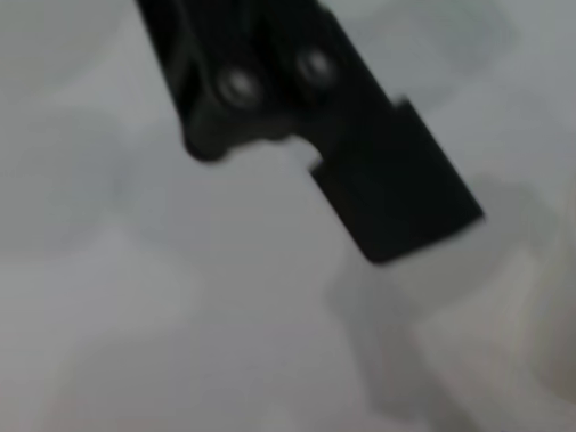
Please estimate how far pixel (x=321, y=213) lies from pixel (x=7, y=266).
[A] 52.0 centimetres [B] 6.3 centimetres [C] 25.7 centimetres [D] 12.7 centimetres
D

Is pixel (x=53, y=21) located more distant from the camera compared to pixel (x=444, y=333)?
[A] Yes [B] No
A

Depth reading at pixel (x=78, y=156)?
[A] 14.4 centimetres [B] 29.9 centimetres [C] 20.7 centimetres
B

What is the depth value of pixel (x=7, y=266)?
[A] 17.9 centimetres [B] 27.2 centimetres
B

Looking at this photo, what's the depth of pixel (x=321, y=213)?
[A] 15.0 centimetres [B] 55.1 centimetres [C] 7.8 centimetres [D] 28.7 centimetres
D

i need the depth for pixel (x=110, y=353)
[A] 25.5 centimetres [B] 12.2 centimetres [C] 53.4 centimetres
A

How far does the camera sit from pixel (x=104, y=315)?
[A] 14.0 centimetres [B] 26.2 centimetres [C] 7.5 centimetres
B

